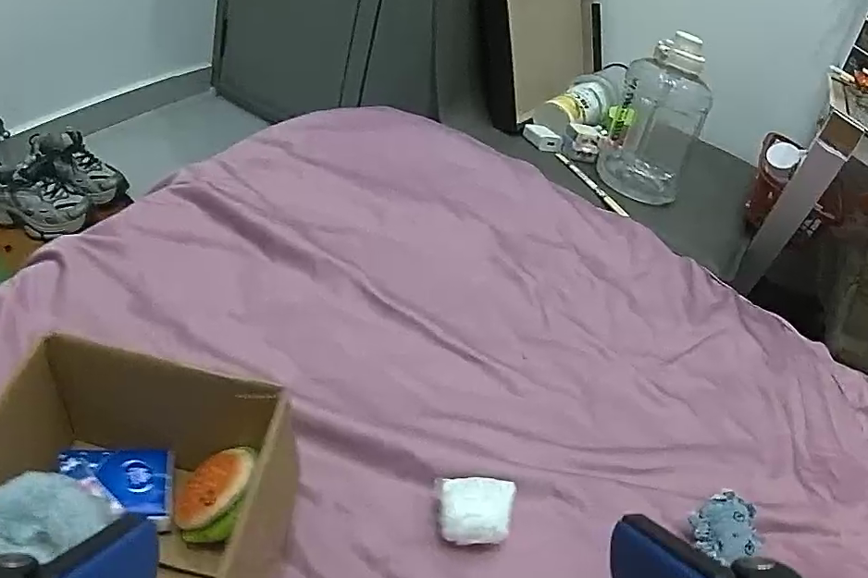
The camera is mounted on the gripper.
1. Sliding the camera sideways to centre the blue packet at pixel <134, 480>, which way should it move, left or right?
left
2. Does the blue packet at pixel <134, 480> fall inside the left half of the frame?
yes
